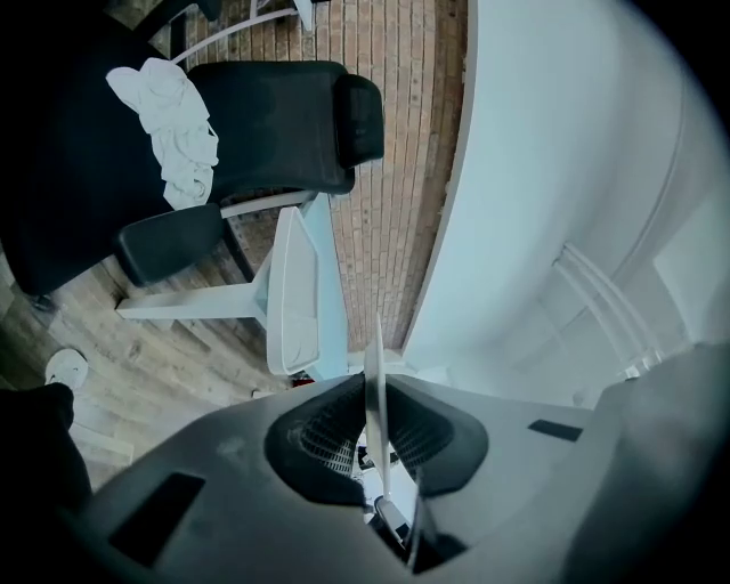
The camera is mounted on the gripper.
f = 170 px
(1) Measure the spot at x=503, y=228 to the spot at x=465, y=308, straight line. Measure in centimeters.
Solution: Approximately 85 centimeters
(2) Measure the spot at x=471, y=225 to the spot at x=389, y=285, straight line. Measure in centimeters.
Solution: Approximately 76 centimeters
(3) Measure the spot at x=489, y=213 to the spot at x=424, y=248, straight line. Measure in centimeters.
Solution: Approximately 48 centimeters
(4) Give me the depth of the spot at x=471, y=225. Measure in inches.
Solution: Approximately 36 inches
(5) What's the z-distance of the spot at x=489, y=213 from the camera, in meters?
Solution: Approximately 0.86 meters
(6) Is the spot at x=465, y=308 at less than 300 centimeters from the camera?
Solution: Yep
